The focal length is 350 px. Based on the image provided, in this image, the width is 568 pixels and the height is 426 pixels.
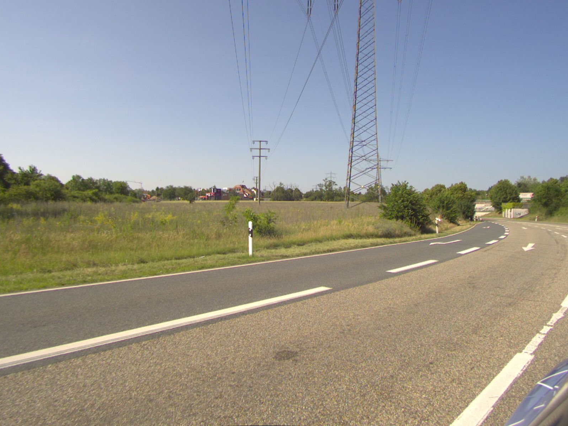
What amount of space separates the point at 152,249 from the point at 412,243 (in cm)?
1193

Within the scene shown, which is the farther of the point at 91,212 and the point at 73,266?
the point at 91,212

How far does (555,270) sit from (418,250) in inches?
189

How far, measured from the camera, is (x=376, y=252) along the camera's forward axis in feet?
42.7

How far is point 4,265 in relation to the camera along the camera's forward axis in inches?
325

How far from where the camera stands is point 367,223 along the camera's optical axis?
22.1 meters

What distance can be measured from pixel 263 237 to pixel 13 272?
10.0 meters

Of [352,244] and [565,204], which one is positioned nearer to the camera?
[352,244]

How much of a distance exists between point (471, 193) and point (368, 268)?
3263 inches

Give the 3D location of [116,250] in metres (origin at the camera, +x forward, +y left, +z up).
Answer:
(11.85, 5.76, -1.24)

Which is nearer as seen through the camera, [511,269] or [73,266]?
[73,266]

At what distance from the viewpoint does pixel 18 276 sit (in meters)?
7.70

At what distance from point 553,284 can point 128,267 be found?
962 cm

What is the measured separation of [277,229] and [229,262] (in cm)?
932

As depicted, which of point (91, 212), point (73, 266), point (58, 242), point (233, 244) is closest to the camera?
point (73, 266)

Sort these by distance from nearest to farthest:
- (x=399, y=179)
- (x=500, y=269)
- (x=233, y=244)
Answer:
(x=500, y=269)
(x=233, y=244)
(x=399, y=179)

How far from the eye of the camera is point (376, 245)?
1586 centimetres

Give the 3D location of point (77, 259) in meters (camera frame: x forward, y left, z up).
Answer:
(9.33, 5.64, -1.21)

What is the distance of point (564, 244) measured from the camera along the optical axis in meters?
17.5

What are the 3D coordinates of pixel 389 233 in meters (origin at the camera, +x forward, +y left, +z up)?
(23.00, -6.76, -1.28)

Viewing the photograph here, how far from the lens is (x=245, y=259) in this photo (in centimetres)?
1042

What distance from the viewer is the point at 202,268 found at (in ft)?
29.6

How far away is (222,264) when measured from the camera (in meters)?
9.56
